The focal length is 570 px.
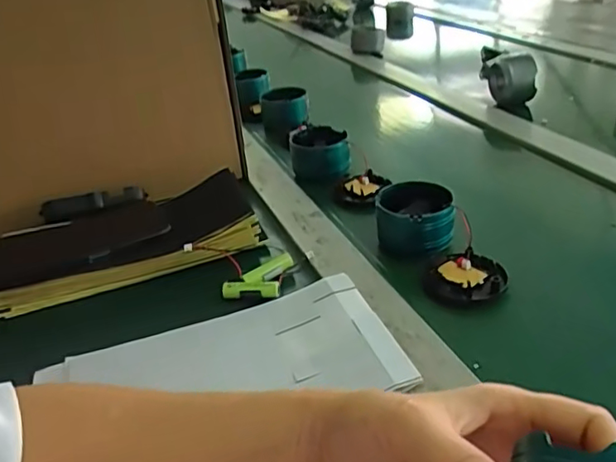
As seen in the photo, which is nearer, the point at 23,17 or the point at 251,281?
the point at 23,17

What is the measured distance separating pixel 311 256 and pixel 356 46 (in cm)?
83.5

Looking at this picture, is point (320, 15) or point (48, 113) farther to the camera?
point (320, 15)

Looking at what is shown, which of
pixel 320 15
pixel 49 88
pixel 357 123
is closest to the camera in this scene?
pixel 49 88

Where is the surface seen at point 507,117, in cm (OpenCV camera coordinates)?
(31.0, -17.6, 88.2)

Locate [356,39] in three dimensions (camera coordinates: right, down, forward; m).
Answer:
(0.107, -0.421, 1.247)

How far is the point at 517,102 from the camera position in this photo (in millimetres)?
866

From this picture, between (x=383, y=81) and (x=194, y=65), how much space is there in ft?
2.45

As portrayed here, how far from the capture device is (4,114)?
0.63 metres

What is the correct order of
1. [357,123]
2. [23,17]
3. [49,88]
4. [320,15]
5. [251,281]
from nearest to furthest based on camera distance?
[23,17], [251,281], [49,88], [357,123], [320,15]

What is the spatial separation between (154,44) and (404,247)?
0.989 ft

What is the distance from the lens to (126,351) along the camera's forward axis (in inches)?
18.35

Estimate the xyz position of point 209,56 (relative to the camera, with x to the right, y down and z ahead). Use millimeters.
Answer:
(-103, -182, 594)

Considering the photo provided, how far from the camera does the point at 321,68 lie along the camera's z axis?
1.39 metres

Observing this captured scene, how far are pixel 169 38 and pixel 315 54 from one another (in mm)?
991

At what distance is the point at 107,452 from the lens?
0.865 feet

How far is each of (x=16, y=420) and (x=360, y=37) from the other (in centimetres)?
112.6

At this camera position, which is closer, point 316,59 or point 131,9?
point 131,9

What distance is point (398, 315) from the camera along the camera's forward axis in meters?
0.47

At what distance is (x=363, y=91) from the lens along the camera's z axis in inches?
51.05

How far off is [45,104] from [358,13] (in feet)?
4.61

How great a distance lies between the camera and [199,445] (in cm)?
26.0

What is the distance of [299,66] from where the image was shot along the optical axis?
1508 millimetres
